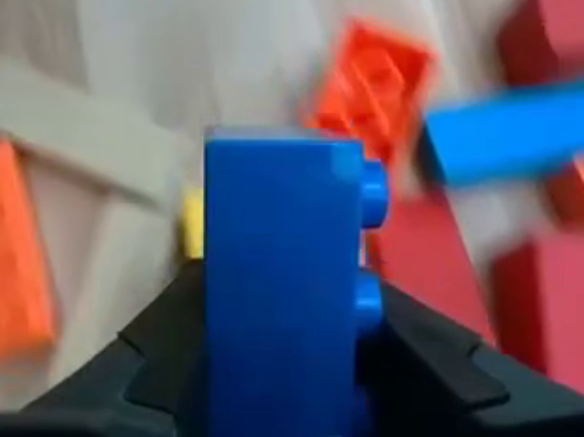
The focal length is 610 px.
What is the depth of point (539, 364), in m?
0.167
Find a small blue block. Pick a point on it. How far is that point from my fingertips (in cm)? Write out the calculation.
Where the fingertips would meet: at (283, 290), depth ≈ 10.9 cm
Small blue block: at (285, 285), depth ≈ 7.8 cm
Forward = object depth - fingertip depth = 7.8 - 10.9 = -3.1 cm
Right of the fingertips ≈ -0.3 cm
Down from the fingertips ≈ -0.6 cm
Distance = √(forward² + right² + down²) = √((-3.1)² + (-0.3)² + (-0.6)²) = 3.2 cm
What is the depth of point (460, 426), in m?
0.064
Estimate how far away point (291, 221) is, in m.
0.077
